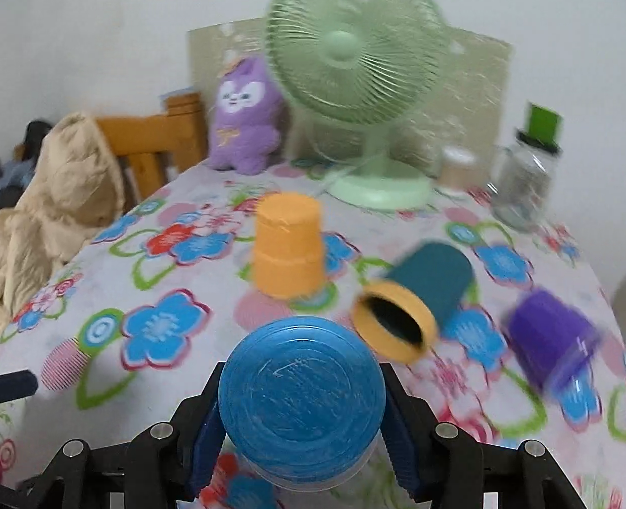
the spot at pixel (538,281) camera range (centimetres): 30
the spot at pixel (113,241) observed depth (centimetres): 36
camera depth of the spot at pixel (182,136) (centimetres): 58
the spot at pixel (544,136) depth estimate (centimetres): 32
the spot at pixel (378,216) depth (centimetres): 40
the spot at pixel (177,60) camera range (centimetres): 53
the spot at pixel (127,375) distance from lens (centimetres): 20
direct distance the spot at pixel (538,281)–the spot at pixel (182,136) (centimetres): 67
